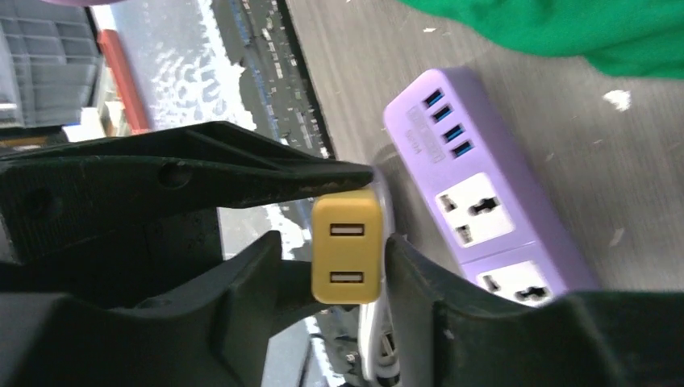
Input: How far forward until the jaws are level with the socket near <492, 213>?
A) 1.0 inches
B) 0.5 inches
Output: A)
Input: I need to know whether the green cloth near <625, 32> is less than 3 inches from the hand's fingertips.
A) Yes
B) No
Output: B)
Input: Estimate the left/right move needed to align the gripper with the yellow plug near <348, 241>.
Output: 0.3 inches to the right
